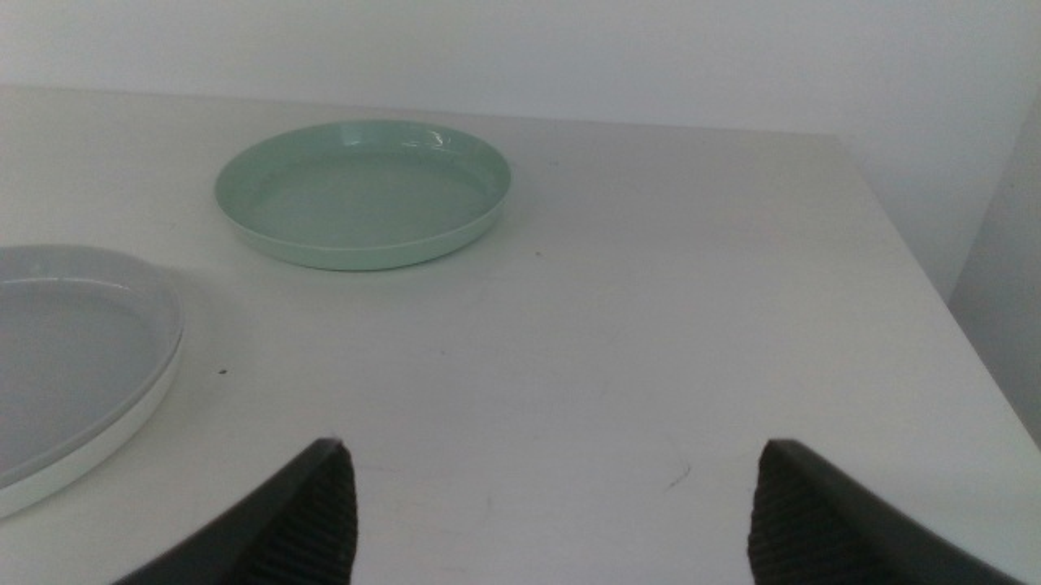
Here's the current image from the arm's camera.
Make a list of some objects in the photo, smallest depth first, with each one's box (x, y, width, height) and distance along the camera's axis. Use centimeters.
1. gray plate: [0, 245, 182, 270]; 35.8 cm
2. green plate: [215, 120, 296, 150]; 48.7 cm

